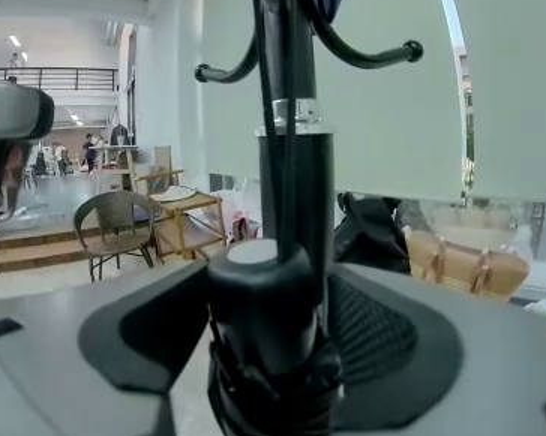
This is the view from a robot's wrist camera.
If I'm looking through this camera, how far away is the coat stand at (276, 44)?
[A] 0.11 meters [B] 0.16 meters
[A]

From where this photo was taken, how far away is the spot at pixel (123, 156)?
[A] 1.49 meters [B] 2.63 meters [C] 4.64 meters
[B]

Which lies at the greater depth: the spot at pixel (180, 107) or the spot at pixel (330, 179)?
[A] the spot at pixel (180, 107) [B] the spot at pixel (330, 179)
[A]

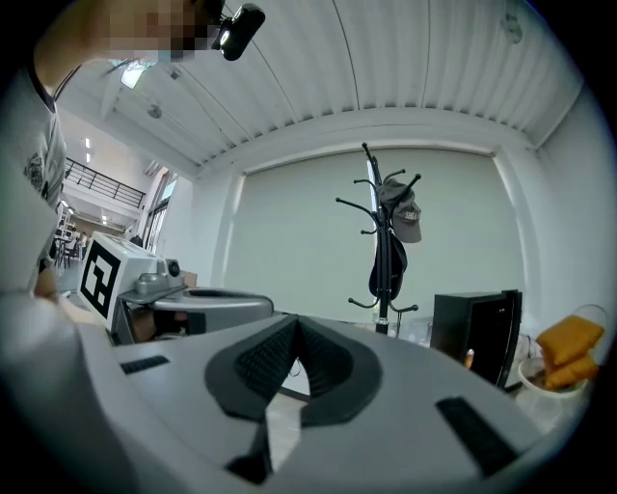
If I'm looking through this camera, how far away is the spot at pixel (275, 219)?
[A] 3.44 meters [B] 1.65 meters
[B]

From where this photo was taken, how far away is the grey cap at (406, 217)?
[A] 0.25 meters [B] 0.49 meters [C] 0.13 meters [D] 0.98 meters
[B]

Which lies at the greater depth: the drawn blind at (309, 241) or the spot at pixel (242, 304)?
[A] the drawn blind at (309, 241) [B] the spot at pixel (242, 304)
[A]

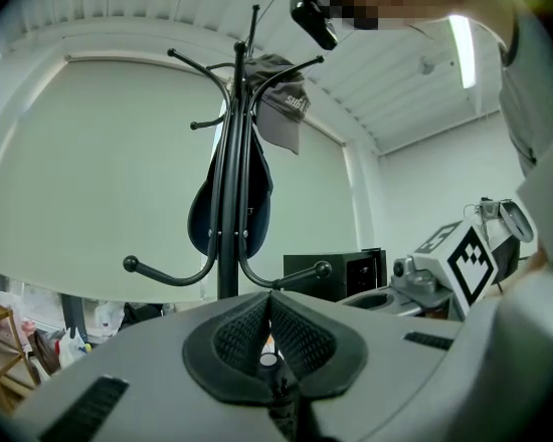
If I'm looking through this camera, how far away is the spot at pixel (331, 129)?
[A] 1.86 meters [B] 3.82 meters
[A]

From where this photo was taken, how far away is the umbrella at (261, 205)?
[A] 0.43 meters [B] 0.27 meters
[B]

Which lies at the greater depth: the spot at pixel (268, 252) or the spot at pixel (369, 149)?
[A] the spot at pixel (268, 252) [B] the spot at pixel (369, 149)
[B]

